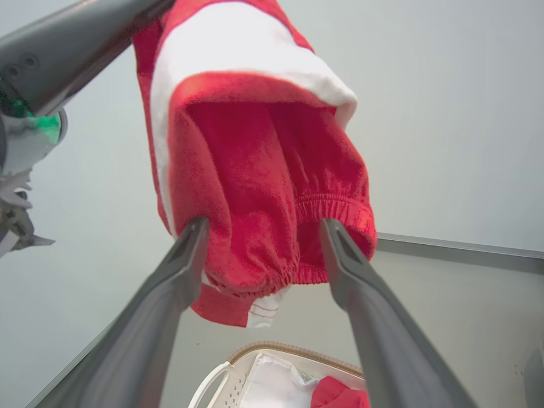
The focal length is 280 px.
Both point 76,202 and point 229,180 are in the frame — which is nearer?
point 229,180

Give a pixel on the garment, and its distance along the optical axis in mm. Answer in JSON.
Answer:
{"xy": [255, 169], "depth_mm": 126}

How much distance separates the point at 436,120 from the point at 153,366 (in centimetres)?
63.5

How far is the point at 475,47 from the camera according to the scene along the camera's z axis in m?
0.471

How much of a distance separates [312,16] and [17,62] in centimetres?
58.0

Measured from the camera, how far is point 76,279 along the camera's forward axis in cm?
54.6

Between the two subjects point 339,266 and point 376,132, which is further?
point 376,132

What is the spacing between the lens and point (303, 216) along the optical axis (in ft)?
0.453

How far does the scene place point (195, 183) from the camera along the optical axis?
4.32 inches

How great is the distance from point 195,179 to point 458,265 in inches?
30.47

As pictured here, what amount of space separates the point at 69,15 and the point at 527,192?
2.391ft

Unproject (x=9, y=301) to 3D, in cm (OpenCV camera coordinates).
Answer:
(-46.1, 17.1, 44.5)

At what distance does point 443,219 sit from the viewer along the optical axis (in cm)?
64.9

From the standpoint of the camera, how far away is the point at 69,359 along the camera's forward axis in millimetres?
546

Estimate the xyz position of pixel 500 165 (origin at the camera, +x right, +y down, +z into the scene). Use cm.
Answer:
(43.5, -7.4, 54.7)

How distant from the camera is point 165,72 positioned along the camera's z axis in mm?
92

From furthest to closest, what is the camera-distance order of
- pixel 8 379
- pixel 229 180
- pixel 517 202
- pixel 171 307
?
pixel 517 202, pixel 8 379, pixel 229 180, pixel 171 307

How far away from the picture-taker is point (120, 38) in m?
0.108
